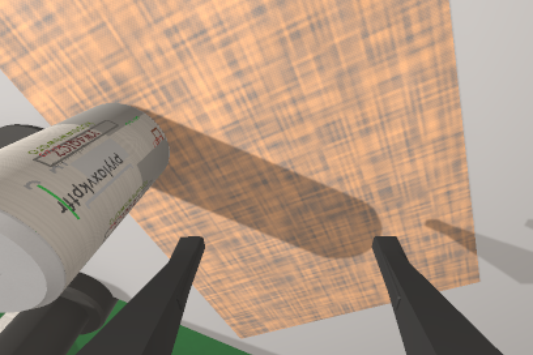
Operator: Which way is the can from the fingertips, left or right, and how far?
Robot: Left 9.9 cm
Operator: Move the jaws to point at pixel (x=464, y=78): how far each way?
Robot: Right 12.2 cm, then up 4.6 cm
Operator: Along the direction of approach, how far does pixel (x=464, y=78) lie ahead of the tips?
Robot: About 11.0 cm
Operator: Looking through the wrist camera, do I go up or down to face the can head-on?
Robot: Up
